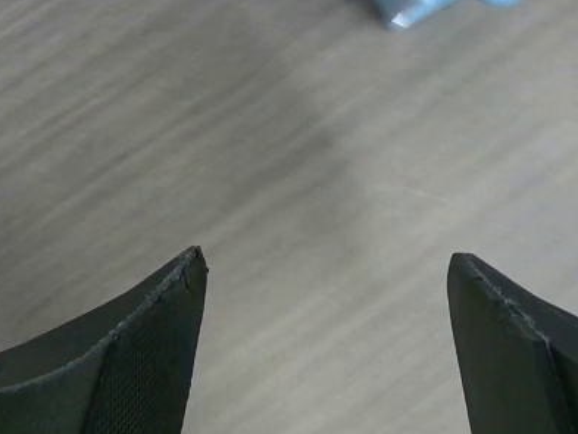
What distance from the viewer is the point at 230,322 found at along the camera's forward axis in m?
0.253

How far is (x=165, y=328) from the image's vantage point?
115 mm

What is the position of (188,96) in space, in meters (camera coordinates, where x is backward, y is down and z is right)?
(-0.236, -0.049, -0.040)

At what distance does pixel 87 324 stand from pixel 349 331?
16.8cm

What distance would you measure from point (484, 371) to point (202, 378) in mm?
168

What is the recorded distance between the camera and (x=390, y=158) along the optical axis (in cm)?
24.0

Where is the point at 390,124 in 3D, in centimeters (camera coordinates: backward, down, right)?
(-23.7, -3.9, 4.3)

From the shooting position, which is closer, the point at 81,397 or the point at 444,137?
the point at 81,397

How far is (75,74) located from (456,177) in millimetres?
161

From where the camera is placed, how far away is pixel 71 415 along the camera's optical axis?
0.075 metres

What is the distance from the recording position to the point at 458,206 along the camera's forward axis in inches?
9.56

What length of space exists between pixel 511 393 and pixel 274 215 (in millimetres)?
157

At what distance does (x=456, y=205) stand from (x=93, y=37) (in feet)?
0.536

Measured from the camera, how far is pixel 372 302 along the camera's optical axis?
0.251 m

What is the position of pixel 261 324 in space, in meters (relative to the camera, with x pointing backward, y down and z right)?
(-0.253, 0.046, -0.011)

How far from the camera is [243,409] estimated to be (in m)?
0.260

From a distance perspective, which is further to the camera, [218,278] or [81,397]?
[218,278]

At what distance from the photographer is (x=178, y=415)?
126mm

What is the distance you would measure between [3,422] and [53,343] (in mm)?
32

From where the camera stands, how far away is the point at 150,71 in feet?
0.771

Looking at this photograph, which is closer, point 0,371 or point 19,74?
point 0,371
